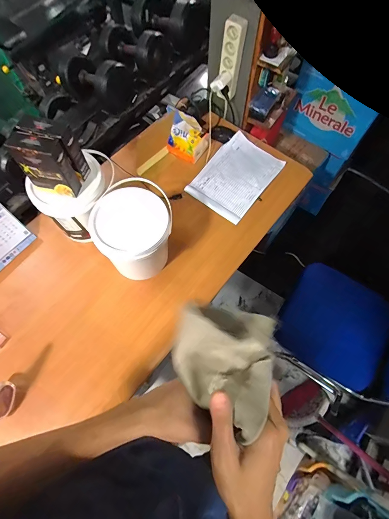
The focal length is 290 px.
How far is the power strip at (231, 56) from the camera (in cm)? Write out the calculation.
Edges: (243, 17), (230, 99)
Actual span: about 29.0 cm
Span in the image = sqrt((243 - 230)^2 + (99 - 17)^2) = 83 px
Depth = focal length * actual span / span in the image = 290 * 29.0 / 83 = 101.3 cm
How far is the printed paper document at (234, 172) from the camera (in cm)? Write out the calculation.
Edges: (258, 147), (208, 207)
Actual span: about 28.2 cm
Span in the image = sqrt((258 - 208)^2 + (207 - 147)^2) = 78 px
Depth = focal length * actual span / span in the image = 290 * 28.2 / 78 = 104.8 cm
